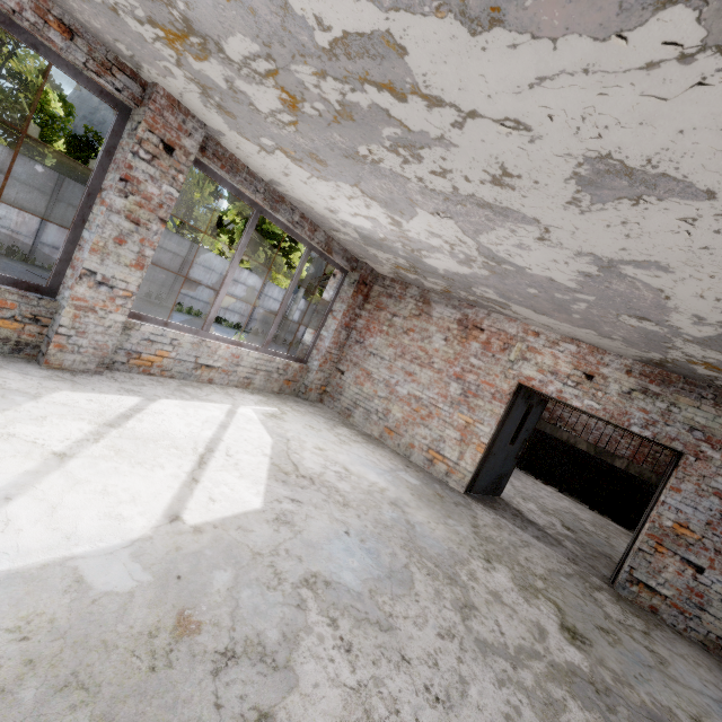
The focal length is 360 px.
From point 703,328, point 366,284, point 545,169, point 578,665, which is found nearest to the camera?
point 545,169

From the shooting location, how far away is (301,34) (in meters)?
2.12

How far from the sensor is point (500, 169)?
2.51 m

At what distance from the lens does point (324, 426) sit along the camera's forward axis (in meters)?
6.51

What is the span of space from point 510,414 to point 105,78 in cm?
708

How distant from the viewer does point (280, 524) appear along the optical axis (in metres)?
3.10

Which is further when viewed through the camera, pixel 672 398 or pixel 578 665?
pixel 672 398

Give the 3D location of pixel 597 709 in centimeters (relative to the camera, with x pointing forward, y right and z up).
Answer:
(267, 175, -257)

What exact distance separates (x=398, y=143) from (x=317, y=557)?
3303 millimetres

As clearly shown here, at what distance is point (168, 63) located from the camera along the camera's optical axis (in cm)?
318

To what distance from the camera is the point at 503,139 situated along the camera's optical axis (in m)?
2.21

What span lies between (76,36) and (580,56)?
421 centimetres

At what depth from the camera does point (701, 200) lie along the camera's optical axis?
6.46 ft

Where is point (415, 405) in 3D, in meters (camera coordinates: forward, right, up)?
(7.11, 1.08, -0.88)

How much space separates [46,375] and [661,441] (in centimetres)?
783

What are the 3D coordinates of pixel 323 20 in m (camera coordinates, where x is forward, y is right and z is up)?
(1.96, -0.20, 1.84)

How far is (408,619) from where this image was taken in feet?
8.77

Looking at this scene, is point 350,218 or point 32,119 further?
point 32,119

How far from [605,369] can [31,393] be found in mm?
7287

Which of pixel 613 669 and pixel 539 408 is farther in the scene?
pixel 539 408

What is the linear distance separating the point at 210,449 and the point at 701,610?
656 centimetres

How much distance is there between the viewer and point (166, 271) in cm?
1900

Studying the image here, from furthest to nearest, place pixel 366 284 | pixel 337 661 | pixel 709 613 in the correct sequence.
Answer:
1. pixel 366 284
2. pixel 709 613
3. pixel 337 661
